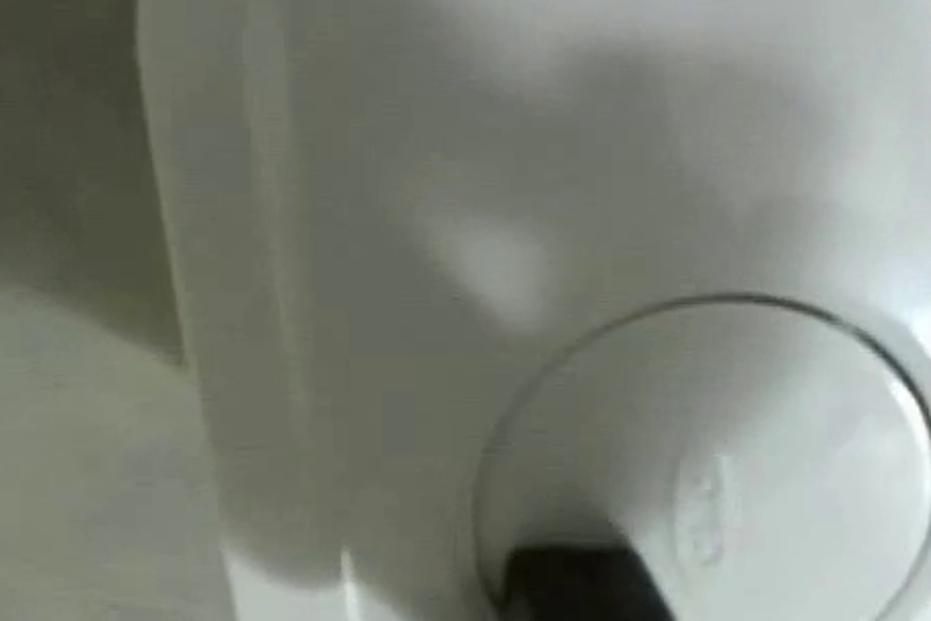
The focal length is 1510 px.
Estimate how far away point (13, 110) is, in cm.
30.6
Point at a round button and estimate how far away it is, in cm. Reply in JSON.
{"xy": [792, 476], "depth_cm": 16.4}
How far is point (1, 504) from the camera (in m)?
0.349
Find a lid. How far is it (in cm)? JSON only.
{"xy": [564, 105], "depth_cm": 14.8}
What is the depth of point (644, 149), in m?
0.150
